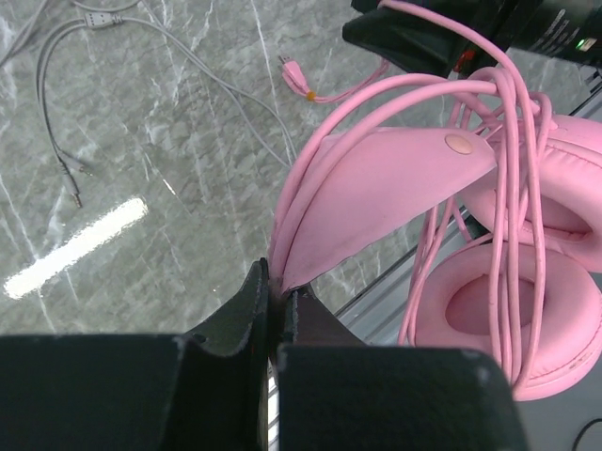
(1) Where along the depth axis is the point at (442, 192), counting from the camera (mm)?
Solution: Around 123 millimeters
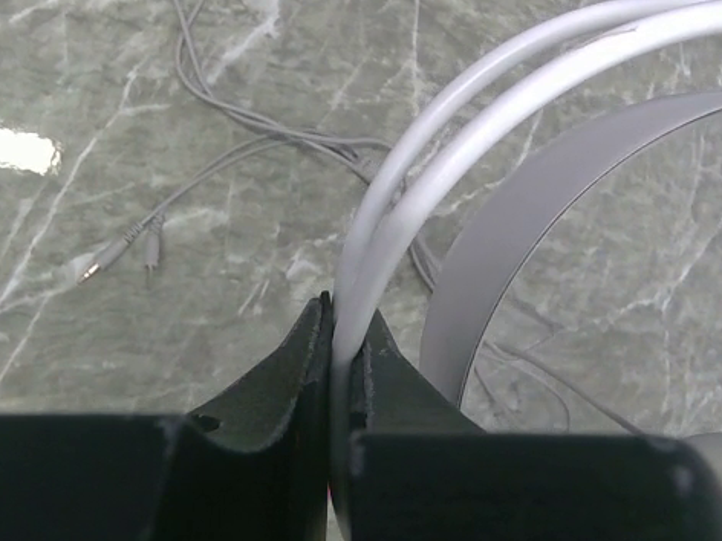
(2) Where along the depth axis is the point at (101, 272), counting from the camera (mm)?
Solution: Around 357 millimeters
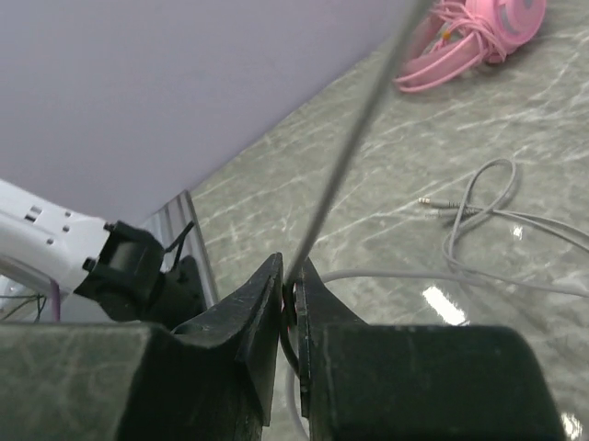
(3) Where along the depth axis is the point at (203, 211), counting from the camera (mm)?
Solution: Around 622 millimeters
